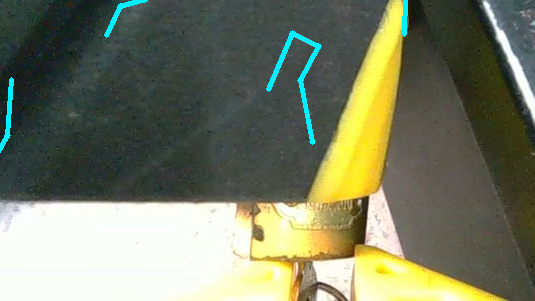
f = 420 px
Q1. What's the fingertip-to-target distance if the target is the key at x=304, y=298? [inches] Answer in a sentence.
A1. The gap from the gripper tips to the key at x=304, y=298 is around 0.3 inches.

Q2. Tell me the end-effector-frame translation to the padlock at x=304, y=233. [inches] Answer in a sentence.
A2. The hand-frame displacement from the fingertips to the padlock at x=304, y=233 is 0.2 inches to the left, 0.7 inches up and 0.3 inches back.

